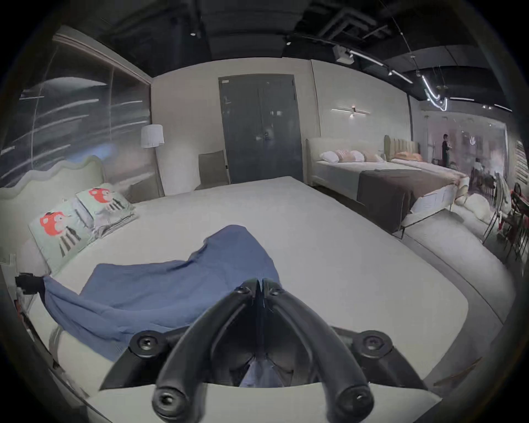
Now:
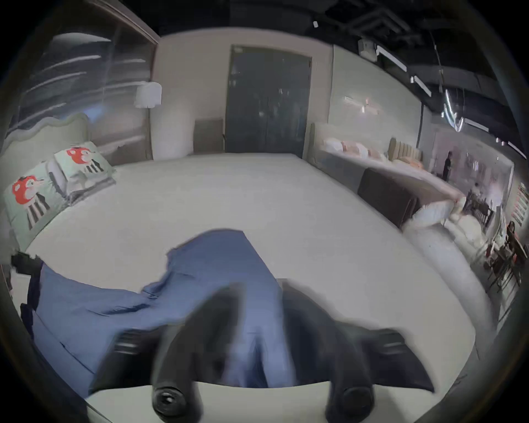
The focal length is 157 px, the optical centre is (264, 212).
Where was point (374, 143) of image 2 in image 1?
[369, 146]
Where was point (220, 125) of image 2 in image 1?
[221, 156]
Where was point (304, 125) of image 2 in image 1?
[299, 142]
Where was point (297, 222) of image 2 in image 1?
[283, 229]
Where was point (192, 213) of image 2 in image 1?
[208, 233]
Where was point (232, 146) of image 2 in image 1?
[235, 176]
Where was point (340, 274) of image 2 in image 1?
[310, 259]
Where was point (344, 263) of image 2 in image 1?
[315, 252]
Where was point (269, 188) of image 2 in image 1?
[265, 208]
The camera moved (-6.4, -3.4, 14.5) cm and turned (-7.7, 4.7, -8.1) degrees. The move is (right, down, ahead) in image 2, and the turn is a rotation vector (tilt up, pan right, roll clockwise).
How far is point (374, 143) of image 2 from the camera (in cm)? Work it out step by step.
Same point in image 1: (369, 146)
Lens distortion: too large to triangulate
Depth by eye ~ 265.1 cm
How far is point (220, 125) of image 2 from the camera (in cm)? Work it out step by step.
Same point in image 1: (221, 156)
Lens distortion: too large to triangulate
Depth by eye ~ 166.6 cm
